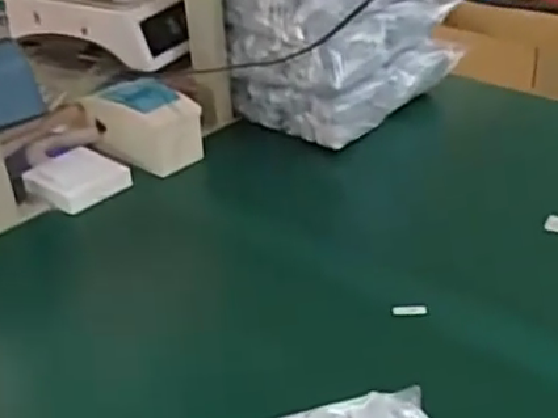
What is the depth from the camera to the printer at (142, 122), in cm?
94.8
